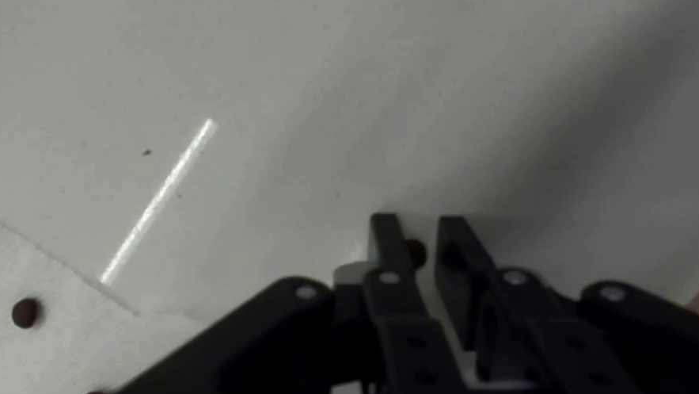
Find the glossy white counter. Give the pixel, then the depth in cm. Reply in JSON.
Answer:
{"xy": [289, 28], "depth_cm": 15.3}

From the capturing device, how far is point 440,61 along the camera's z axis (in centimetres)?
15.9

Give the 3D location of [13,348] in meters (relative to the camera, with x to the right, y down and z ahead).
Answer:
(-0.107, 0.048, 0.177)

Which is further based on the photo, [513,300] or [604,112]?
[604,112]

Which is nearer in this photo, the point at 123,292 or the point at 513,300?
the point at 513,300

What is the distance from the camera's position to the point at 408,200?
17.1 centimetres

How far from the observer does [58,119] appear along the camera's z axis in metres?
0.155

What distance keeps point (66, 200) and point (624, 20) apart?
0.530 feet

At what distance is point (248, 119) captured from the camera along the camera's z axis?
0.160m

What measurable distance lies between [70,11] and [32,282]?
8.2 centimetres

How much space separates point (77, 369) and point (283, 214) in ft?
0.279

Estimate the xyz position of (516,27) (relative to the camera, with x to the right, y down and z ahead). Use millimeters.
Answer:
(44, -45, 157)

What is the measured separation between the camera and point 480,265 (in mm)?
137

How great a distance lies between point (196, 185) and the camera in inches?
6.48

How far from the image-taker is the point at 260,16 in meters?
0.151

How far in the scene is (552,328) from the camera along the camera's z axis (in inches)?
4.10

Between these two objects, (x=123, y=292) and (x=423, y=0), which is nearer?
(x=423, y=0)

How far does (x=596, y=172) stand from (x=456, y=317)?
0.209ft
